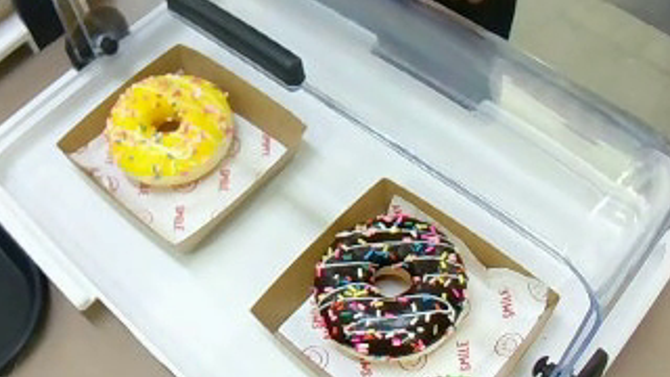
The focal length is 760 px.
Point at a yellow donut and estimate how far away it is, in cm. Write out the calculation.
Position in the image: (168, 126)
Edges: (110, 144), (230, 114)
Size in pixels = √((230 - 110)² + (144 - 114)²) = 124 px
Real size ≈ 9.1 cm
Distance from the camera = focal length · real size / size in pixels = 760 · 9.1 / 124 = 55.8 cm
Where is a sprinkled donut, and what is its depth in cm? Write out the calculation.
Position in the image: (396, 246)
Edges: (323, 318), (459, 258)
Size in pixels = √((459 - 323)² + (318 - 258)²) = 149 px
Real size ≈ 9.0 cm
Distance from the camera = focal length · real size / size in pixels = 760 · 9.0 / 149 = 45.9 cm
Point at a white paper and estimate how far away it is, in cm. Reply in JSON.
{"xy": [507, 300], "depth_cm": 44.3}
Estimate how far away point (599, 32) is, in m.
1.646
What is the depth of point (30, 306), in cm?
51.6
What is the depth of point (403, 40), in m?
0.555
